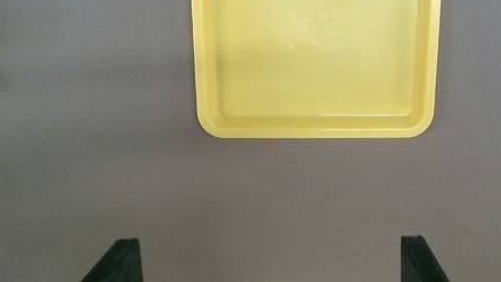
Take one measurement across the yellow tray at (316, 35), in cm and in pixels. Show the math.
Real size ≈ 33.4 cm
Edge pixels: (194, 41), (437, 41)
Apparent size = 437 − 194 = 243 px
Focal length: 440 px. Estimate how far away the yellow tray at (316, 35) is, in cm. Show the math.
Depth = focal length × real size / apparent size = 440 × 33.4 / 243 = 60.5 cm
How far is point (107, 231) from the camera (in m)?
0.70
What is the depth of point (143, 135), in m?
0.66
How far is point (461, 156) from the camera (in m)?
0.66
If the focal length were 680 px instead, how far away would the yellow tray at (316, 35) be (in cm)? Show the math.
Depth = focal length × real size / apparent size = 680 × 33.4 / 243 = 93.5 cm
